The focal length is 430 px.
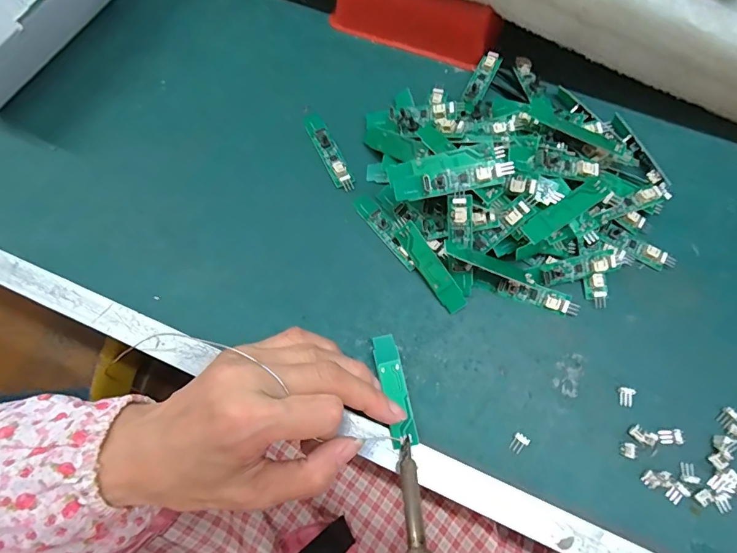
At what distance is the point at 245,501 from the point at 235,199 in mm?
188

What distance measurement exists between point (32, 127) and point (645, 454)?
1.503ft

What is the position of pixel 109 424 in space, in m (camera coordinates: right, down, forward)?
(-0.136, 0.077, 0.223)

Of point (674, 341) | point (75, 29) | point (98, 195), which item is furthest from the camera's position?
point (75, 29)

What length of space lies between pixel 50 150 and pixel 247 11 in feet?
0.600

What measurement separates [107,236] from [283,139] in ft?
0.450

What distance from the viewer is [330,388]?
21.2cm

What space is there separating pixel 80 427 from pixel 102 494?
0.037 m

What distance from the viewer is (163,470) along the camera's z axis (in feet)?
0.657

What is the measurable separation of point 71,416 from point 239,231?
14.2cm

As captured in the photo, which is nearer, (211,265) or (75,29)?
(211,265)

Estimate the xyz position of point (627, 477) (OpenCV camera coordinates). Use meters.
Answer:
(0.144, 0.112, 0.238)

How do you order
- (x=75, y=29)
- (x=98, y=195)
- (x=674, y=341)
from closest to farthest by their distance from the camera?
(x=674, y=341) < (x=98, y=195) < (x=75, y=29)

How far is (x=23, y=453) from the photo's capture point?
211 millimetres

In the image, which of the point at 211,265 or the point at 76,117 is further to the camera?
the point at 76,117

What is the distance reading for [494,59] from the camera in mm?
316

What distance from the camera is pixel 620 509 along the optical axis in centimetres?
23.1

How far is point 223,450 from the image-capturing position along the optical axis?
188 mm

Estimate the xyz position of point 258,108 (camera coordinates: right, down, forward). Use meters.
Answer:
(-0.081, -0.124, 0.316)

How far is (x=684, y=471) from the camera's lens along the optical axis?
0.779 feet

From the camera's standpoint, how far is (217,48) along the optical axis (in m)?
0.330

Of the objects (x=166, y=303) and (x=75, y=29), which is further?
(x=75, y=29)

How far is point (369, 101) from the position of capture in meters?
0.317
